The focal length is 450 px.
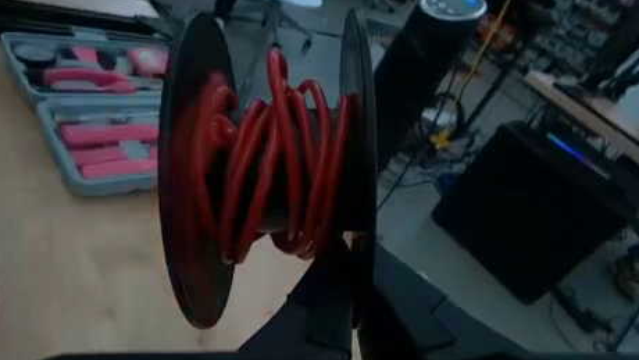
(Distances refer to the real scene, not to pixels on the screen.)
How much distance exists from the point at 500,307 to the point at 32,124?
75.87 inches

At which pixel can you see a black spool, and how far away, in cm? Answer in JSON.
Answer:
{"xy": [363, 138], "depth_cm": 10.0}

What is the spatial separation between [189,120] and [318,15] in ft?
13.292

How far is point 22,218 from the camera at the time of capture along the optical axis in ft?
1.158

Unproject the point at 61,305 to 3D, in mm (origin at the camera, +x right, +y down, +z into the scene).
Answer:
(-184, 89, 316)

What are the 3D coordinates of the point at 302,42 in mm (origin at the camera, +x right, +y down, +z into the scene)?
(-131, -1009, 3314)

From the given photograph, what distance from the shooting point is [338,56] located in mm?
3395

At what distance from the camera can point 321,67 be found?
3.093 m

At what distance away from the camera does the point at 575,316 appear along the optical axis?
2128 millimetres

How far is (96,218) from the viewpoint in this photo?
384 millimetres

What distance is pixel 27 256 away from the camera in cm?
33.1

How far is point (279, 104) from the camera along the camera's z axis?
0.354ft

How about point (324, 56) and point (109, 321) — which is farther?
point (324, 56)

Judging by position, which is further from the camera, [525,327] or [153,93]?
[525,327]

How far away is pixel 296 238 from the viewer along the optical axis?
11.0cm

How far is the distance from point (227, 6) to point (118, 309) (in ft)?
9.619

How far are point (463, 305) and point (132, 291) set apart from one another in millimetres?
1696

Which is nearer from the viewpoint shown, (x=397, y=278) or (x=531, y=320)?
(x=397, y=278)
